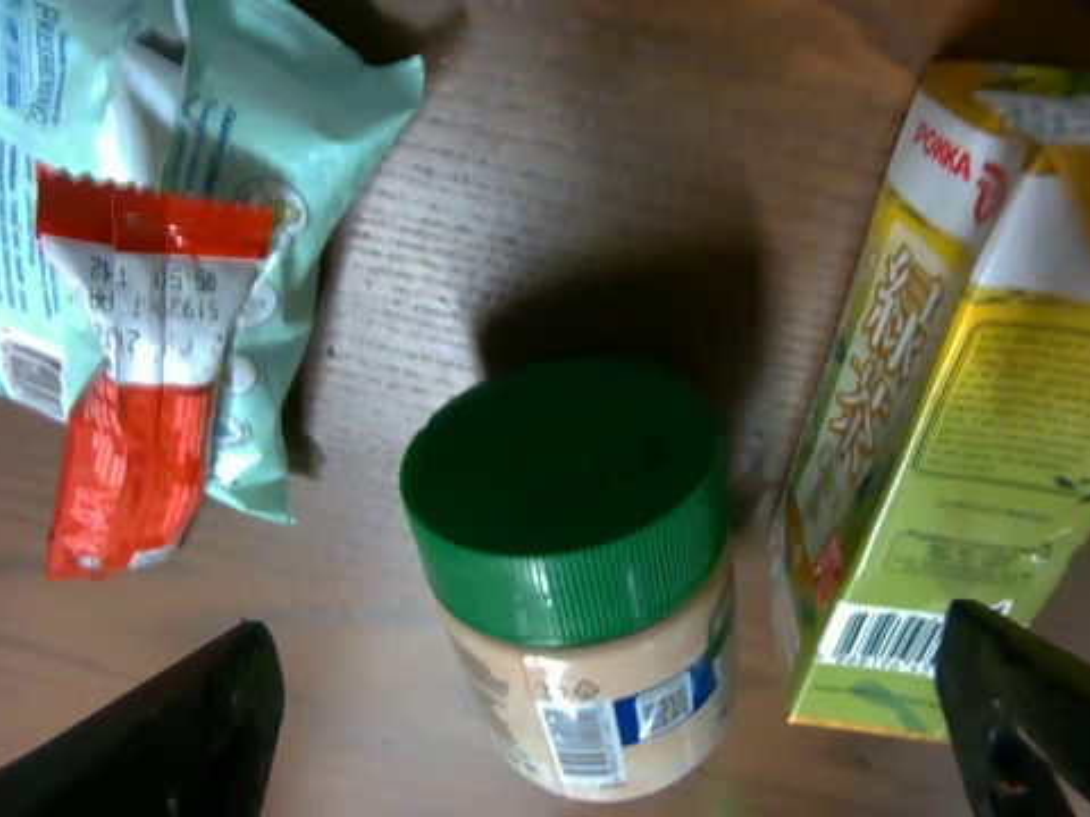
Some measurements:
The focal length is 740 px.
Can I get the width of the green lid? about 5.8 cm
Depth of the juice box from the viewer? about 9.9 cm
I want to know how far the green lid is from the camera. about 13.9 cm
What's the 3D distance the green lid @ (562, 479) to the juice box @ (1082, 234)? about 9.0 cm
